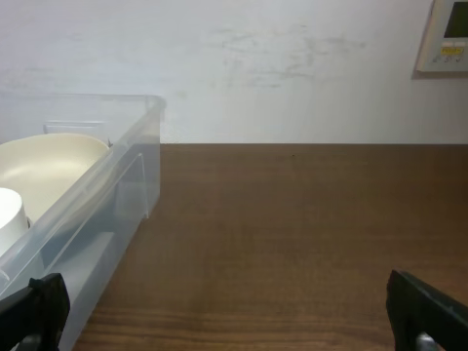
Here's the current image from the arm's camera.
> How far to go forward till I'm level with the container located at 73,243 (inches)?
About 4.5 inches
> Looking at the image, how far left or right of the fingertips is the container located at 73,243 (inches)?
Left 4.2 inches
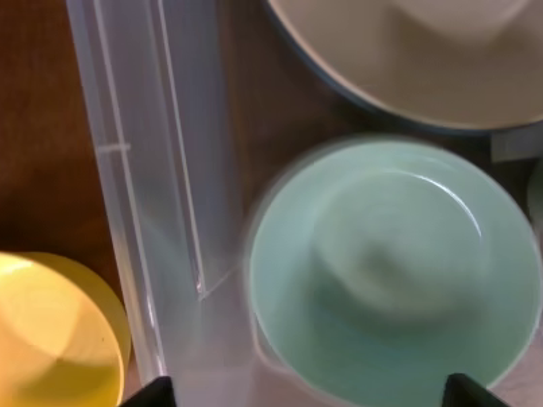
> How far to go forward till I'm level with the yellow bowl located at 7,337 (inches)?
About 5.3 inches
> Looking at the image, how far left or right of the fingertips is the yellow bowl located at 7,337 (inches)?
Left 7.2 inches
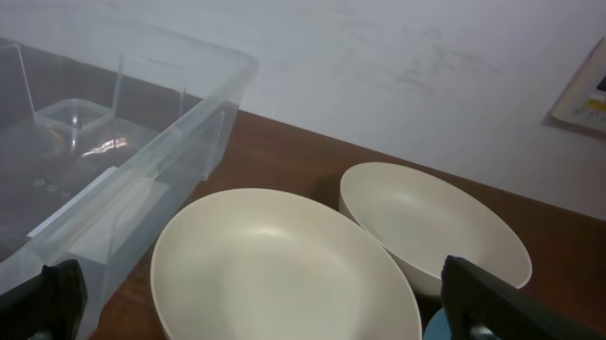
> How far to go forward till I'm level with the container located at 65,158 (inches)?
About 11.2 inches
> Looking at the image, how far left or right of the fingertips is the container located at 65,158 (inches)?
Left 8.5 inches
